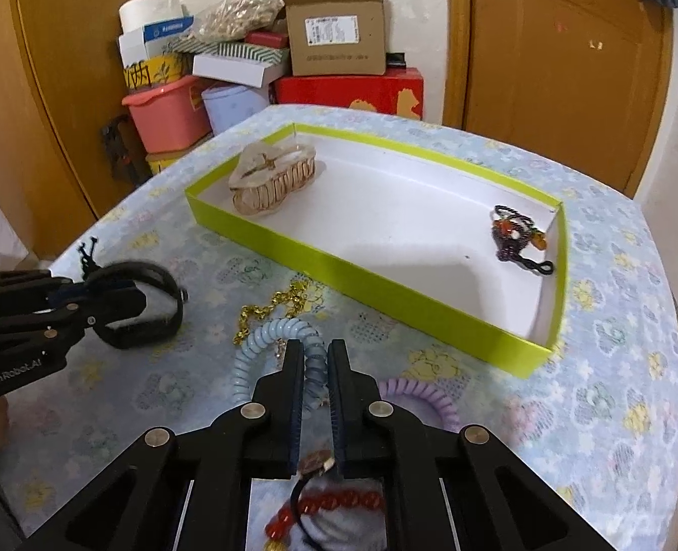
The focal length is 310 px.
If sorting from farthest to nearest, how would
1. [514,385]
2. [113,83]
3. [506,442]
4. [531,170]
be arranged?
[113,83], [531,170], [514,385], [506,442]

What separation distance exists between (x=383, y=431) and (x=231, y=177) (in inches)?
8.55

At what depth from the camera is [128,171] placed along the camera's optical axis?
0.72 meters

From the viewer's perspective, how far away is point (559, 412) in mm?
130

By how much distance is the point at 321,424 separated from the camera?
0.456 ft

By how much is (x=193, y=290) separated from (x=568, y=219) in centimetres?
33.6

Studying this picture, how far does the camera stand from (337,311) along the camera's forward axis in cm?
18.3

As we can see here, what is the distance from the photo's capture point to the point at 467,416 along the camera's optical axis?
0.450 ft

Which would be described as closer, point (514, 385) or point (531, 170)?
point (514, 385)

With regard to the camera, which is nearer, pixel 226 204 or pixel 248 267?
pixel 248 267

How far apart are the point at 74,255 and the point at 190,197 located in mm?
154

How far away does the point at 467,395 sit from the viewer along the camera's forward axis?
0.14 metres

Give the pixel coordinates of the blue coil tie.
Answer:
(264, 342)

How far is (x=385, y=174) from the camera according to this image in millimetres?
282

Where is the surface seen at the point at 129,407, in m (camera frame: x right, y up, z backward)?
(-0.119, -0.078, -0.138)

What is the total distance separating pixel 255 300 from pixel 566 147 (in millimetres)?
1131

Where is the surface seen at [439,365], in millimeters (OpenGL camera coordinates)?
(55, -49, -157)

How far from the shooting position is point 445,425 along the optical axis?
5.27 inches
